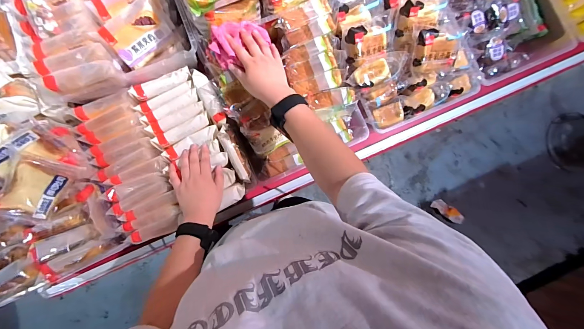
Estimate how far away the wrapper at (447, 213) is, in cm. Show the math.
Edges: (432, 202), (463, 221)
Real size ≈ 20.2 cm
Size in the image = √((463 - 432)² + (221 - 202)²) = 36 px
Focal length ≈ 270 px
Depth = focal length × real size / size in the image = 270 × 20.2 / 36 = 151.5 cm
